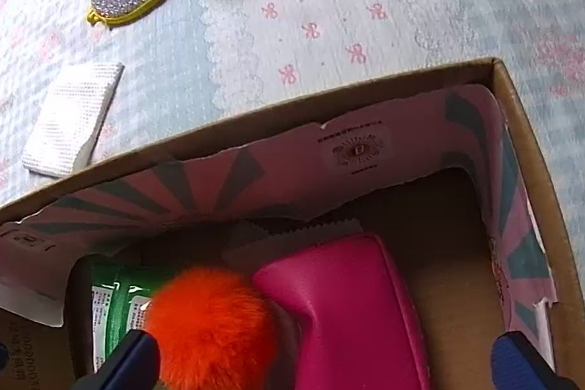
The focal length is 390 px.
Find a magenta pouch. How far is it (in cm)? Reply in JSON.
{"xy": [354, 337], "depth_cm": 16.4}
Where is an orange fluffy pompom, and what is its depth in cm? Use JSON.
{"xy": [211, 331], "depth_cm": 17.0}
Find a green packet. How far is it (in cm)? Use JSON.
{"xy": [116, 299], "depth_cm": 20.7}
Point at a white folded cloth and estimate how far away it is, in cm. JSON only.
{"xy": [71, 125], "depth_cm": 28.8}
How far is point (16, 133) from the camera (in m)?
0.320
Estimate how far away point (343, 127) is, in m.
0.146
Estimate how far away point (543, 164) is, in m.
0.108
